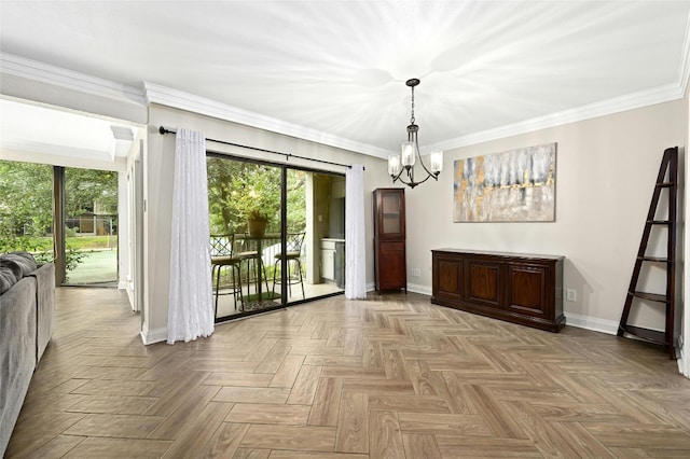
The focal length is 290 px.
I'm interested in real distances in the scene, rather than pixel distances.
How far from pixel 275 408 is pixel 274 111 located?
3056 millimetres

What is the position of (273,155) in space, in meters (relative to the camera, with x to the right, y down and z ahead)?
(-0.97, -1.00, 3.91)

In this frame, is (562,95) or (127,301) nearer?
(562,95)

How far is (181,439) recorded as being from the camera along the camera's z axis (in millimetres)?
1618

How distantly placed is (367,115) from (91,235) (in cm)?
594

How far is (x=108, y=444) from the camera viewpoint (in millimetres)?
1573

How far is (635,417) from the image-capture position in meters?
1.77

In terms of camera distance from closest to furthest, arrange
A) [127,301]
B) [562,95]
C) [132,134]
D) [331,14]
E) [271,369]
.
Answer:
[331,14]
[271,369]
[562,95]
[132,134]
[127,301]

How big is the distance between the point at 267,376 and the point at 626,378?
2.78 metres

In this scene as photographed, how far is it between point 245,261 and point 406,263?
282 cm

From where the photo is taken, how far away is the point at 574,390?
6.74 feet

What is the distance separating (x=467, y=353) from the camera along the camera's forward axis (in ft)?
8.71

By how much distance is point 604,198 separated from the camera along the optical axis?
3.25 m

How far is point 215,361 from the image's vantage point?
254cm

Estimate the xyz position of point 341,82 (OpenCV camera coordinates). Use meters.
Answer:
(-0.04, -1.40, 2.74)

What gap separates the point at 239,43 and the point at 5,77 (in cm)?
193

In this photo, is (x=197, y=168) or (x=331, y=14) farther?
(x=197, y=168)

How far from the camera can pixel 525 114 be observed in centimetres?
357

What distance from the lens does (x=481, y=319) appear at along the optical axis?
3.63 m

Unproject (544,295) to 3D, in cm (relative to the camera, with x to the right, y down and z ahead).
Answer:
(225, 75, 325)

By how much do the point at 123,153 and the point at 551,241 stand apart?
6.64 meters

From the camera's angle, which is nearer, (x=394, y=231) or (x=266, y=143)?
(x=266, y=143)

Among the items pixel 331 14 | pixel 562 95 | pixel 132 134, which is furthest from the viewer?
pixel 132 134
